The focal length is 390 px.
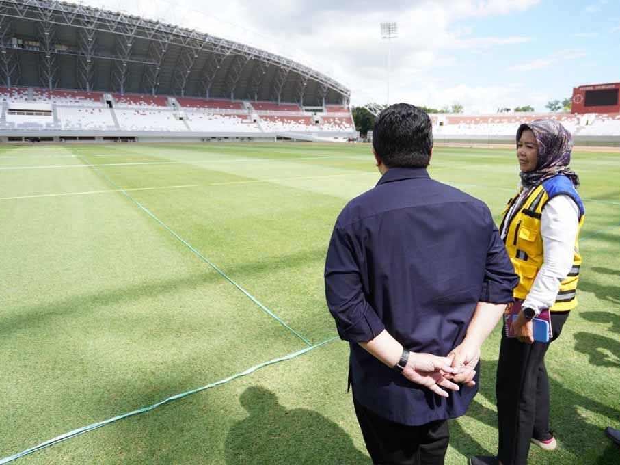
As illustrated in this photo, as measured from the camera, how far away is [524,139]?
215 centimetres

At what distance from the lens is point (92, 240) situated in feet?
23.6

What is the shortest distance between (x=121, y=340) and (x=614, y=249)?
7.62 meters

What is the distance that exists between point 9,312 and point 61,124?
59753mm

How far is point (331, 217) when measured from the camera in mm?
8768

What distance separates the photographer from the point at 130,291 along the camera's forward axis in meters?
4.99

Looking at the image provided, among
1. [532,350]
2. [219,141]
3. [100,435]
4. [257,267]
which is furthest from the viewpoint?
[219,141]

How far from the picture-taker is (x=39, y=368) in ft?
11.3

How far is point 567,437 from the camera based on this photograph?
8.27 ft

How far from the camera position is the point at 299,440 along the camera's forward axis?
8.45ft

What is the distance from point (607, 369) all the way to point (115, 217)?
29.3 ft

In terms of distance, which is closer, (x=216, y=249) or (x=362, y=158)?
(x=216, y=249)

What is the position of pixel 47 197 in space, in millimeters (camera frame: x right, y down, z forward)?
(-7213, -953, 11154)

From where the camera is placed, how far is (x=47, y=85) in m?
57.8

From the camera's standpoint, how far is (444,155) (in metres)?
28.1

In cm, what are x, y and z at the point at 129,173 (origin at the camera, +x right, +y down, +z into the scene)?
(-754, -248, 1680)

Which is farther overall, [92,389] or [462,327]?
[92,389]

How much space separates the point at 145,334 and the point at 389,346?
3205 millimetres

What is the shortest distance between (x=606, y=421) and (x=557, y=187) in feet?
6.20

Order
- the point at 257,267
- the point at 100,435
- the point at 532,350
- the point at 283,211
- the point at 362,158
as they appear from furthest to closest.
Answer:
the point at 362,158 > the point at 283,211 > the point at 257,267 > the point at 100,435 > the point at 532,350

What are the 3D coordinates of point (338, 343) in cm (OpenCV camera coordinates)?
(27, 106, 373)

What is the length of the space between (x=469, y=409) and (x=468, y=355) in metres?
1.62

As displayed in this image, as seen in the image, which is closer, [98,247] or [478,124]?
[98,247]
